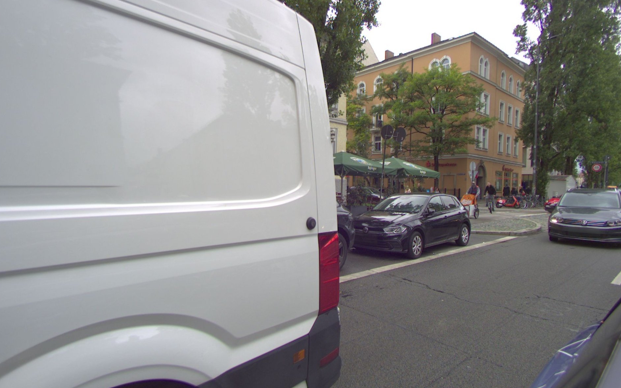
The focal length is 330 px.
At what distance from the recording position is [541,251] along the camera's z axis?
8.13 meters

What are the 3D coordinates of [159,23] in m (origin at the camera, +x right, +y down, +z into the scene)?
(-0.52, -0.56, 1.10)

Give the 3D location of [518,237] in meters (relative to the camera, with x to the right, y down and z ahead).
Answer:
(6.58, 1.32, 10.39)

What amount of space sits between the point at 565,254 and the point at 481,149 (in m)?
31.7

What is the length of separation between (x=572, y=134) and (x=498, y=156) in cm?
947

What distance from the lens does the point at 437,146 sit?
33.3 metres

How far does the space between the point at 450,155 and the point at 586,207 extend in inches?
1080

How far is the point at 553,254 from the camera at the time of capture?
25.4 ft

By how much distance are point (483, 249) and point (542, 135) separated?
30862mm

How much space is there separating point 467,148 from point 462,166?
1.79 meters

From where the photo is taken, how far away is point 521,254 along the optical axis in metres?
7.78

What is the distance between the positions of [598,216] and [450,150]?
25908 mm

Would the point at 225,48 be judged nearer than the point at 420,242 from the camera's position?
Yes

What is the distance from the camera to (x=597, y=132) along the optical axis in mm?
33638

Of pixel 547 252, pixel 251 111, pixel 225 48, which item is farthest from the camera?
pixel 547 252

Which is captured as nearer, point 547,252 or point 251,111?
point 251,111

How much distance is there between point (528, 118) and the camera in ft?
104

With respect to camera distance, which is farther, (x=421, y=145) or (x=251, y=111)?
(x=421, y=145)

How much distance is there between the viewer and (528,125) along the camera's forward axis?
31.0 meters

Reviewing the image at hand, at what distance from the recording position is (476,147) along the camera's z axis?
35094 millimetres

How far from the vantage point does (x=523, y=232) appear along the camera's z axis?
442 inches

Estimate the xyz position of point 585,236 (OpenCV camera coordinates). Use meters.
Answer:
(7.69, 1.15, 9.21)

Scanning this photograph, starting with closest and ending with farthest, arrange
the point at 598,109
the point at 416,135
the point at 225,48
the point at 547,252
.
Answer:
the point at 225,48 < the point at 547,252 < the point at 598,109 < the point at 416,135
